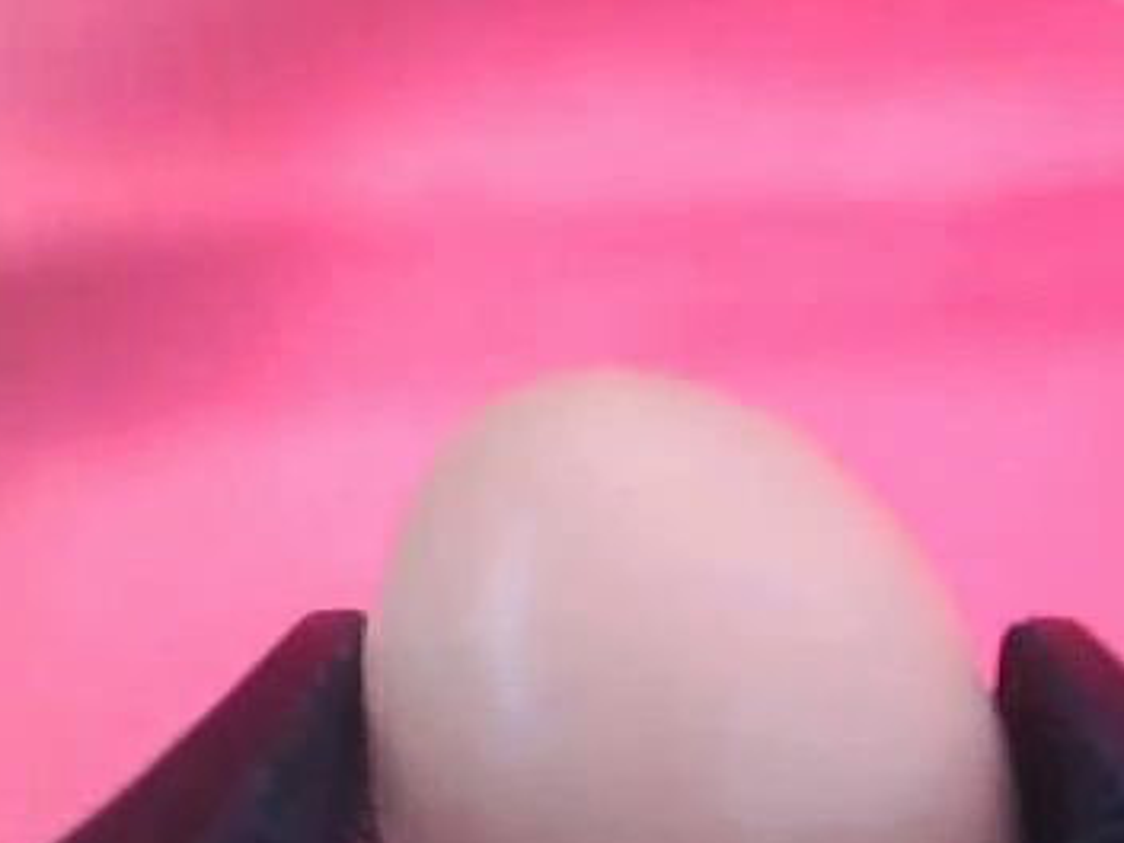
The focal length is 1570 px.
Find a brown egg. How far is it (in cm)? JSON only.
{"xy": [684, 739], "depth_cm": 9.5}
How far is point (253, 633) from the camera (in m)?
0.20
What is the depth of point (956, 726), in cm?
10.3
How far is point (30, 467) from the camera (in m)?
0.20
